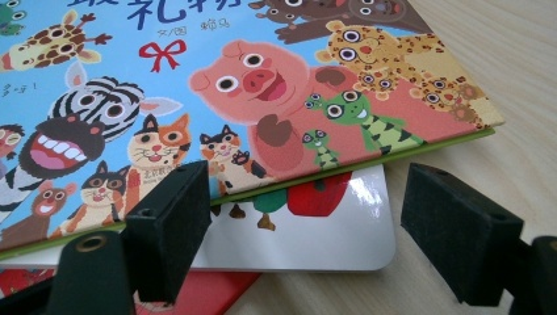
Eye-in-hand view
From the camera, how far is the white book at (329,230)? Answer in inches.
Approximately 4.0 in.

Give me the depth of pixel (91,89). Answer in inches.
Depth: 4.7 in.

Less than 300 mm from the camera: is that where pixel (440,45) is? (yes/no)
yes

